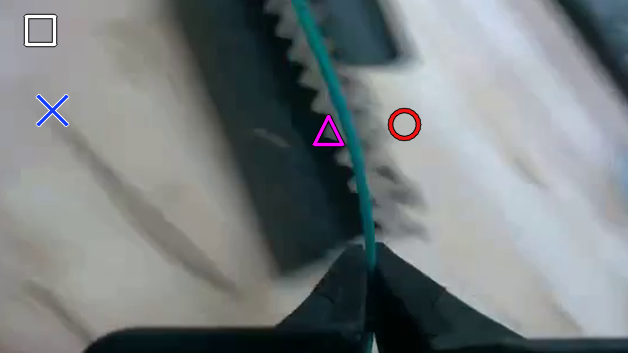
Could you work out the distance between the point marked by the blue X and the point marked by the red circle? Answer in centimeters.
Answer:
17.4 cm
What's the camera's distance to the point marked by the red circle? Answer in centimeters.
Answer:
22.7 cm
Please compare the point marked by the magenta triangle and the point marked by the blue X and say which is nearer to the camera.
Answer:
The point marked by the blue X
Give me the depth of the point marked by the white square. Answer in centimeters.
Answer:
15.6 cm
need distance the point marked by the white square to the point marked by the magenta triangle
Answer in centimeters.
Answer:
12.8 cm
